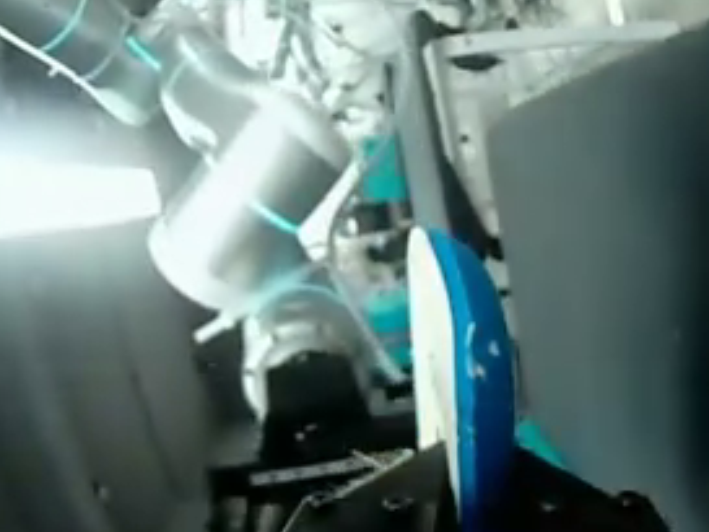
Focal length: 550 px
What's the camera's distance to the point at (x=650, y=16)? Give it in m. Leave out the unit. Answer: 1.30
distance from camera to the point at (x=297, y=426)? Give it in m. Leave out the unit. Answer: 0.31
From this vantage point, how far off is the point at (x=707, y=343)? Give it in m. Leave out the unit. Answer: 0.24
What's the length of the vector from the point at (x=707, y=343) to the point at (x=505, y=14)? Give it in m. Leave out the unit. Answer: 2.82
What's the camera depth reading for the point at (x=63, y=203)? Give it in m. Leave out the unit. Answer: 2.13
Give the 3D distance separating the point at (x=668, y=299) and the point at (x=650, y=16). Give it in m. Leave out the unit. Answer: 1.43
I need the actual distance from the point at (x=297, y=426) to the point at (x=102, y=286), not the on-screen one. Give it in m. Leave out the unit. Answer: 3.80
